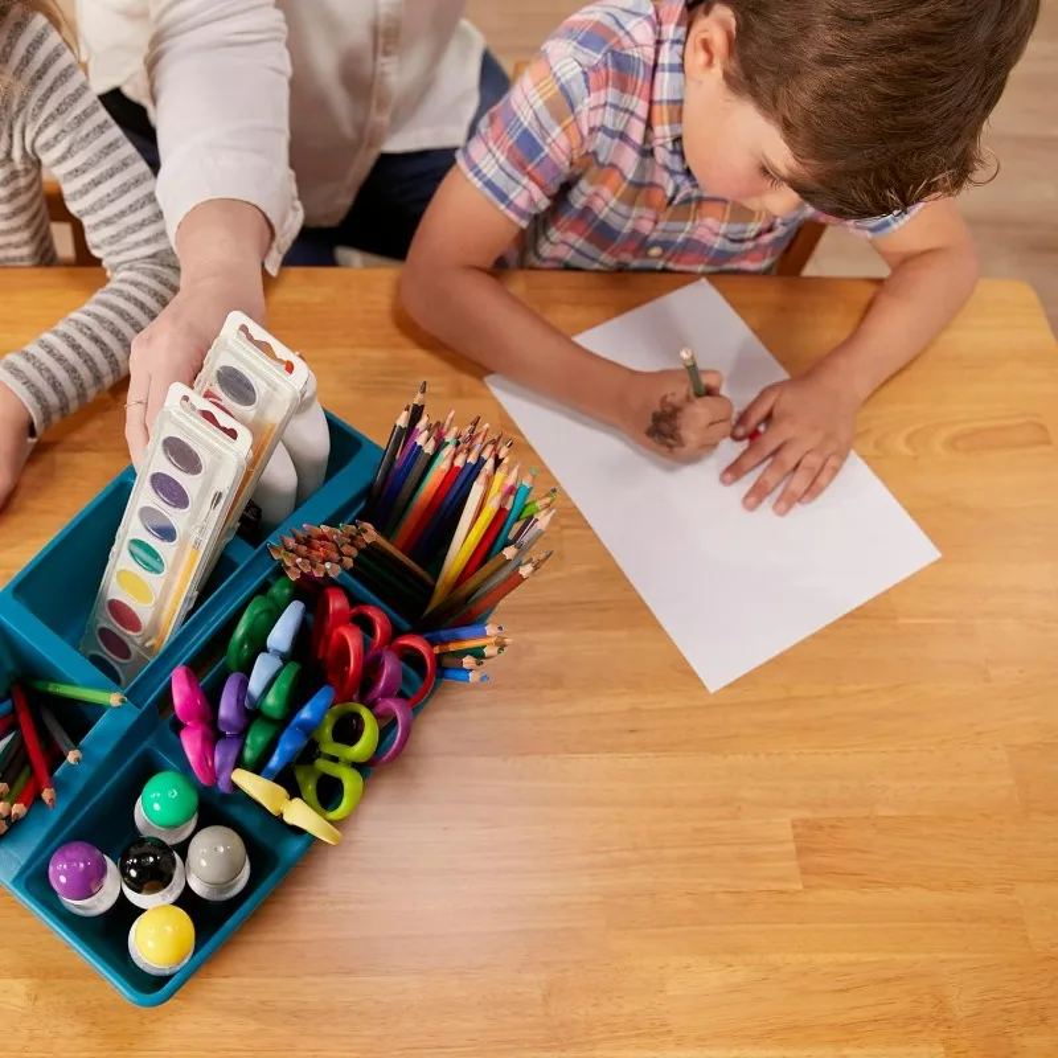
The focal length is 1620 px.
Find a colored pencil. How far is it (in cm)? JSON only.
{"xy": [462, 538], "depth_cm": 108.7}
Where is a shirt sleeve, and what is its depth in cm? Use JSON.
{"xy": [533, 136], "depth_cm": 136.2}
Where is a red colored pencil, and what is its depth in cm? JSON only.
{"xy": [33, 746], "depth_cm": 107.2}
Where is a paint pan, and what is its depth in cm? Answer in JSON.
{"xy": [165, 534], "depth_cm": 103.7}
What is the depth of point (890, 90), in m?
1.119
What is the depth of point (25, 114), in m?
1.282
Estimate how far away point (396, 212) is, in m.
1.750
